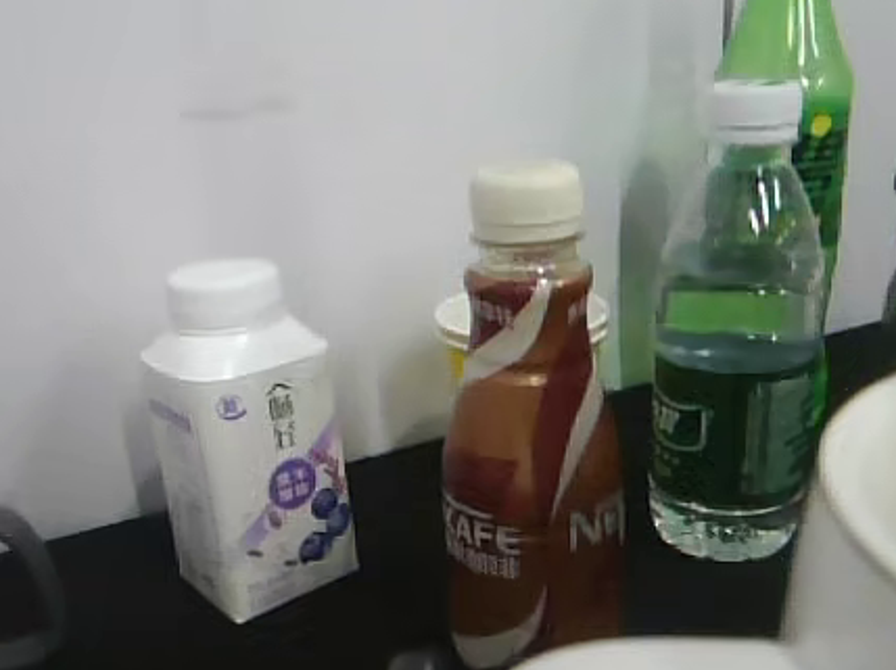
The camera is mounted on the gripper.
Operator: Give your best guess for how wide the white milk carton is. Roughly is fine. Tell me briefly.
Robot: The white milk carton measures 7 centimeters across.
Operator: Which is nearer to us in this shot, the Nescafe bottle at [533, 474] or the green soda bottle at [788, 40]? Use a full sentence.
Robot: Between the Nescafe bottle at [533, 474] and the green soda bottle at [788, 40], the one that comes first in depth is the Nescafe bottle.
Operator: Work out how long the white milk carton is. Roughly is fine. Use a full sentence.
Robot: The estimate for the length of the white milk carton is 13 centimeters.
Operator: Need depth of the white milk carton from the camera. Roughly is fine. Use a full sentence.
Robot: From the lens, the white milk carton is about 35 centimeters away.
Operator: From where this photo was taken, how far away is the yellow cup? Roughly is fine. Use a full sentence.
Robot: The camera is separated from the yellow cup by 44 centimeters.
